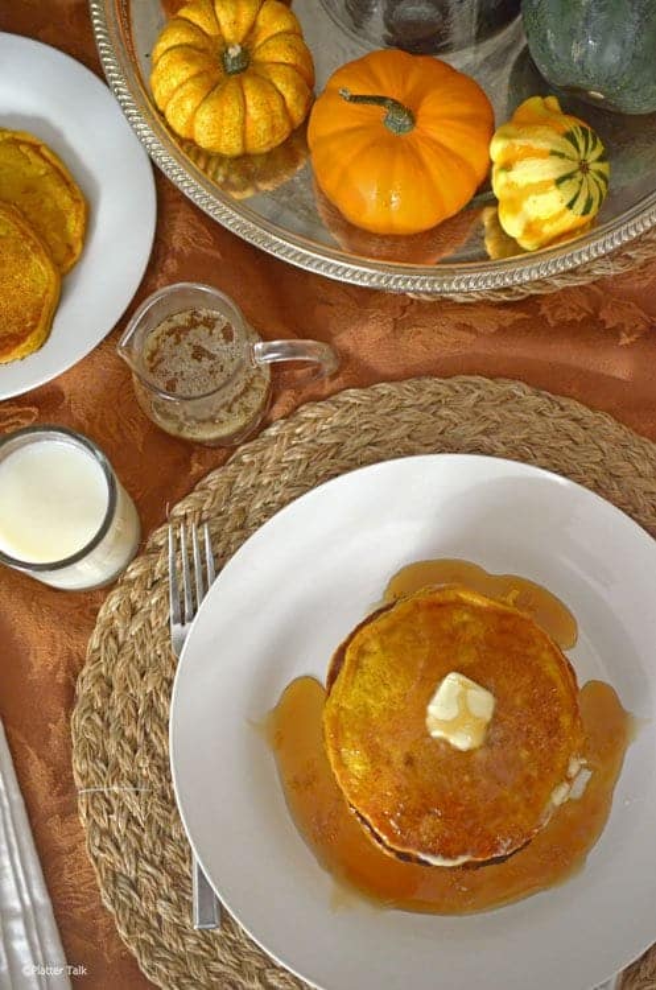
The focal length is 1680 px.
The span of the glass syrup pitcher at [207, 364] along its longest direction is 4 in.
The span of the mini pumpkin at [400, 141] from edge to edge is 3 in.
The breadth of the pancake at [426, 766] is about 4 in.
